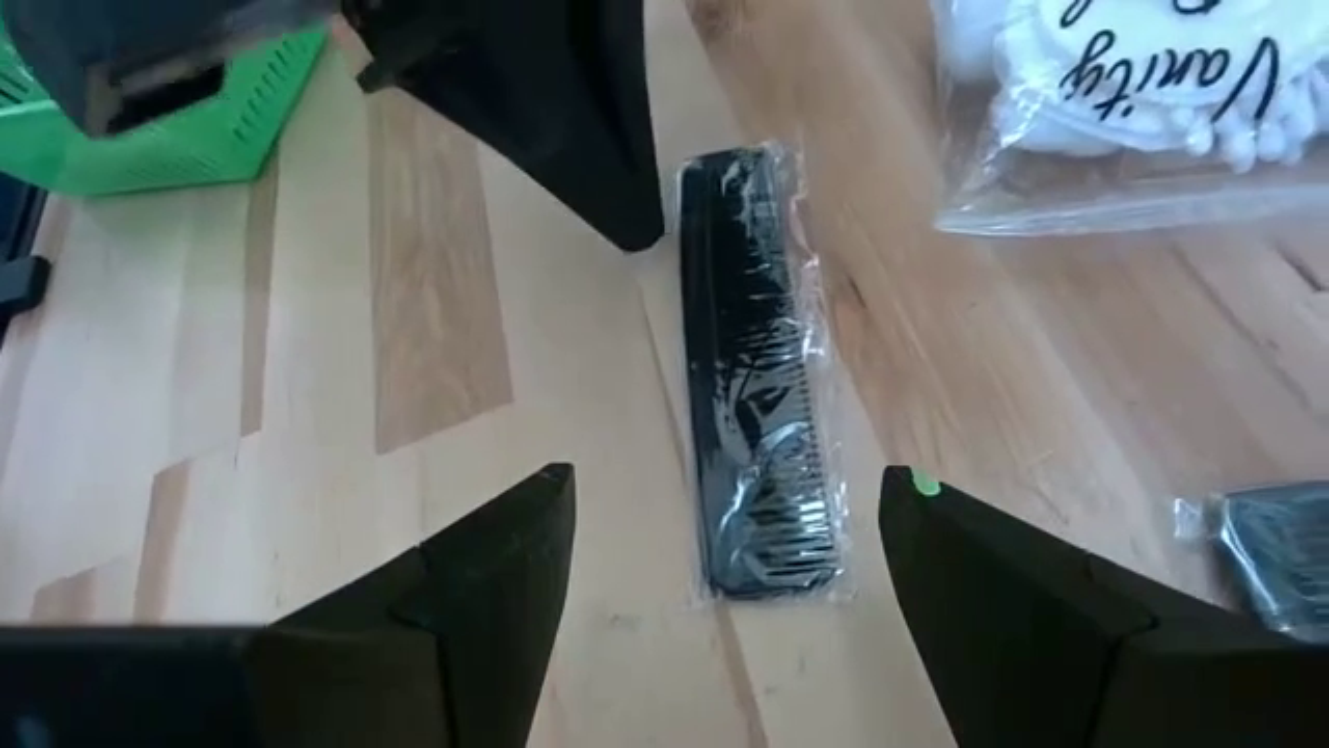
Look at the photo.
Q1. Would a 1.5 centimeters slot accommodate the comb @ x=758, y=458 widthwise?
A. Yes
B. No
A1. B

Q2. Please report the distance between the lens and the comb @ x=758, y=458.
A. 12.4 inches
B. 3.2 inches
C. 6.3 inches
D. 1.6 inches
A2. C

